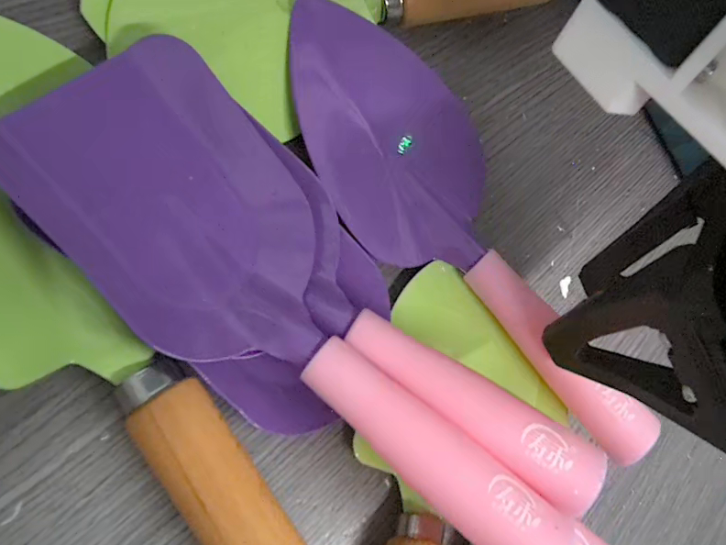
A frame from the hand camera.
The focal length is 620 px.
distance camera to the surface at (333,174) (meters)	0.229
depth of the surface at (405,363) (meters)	0.204
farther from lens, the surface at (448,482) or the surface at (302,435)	surface at (302,435)
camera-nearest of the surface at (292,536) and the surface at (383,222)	surface at (292,536)
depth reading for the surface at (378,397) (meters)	0.193
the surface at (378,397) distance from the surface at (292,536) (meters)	0.044
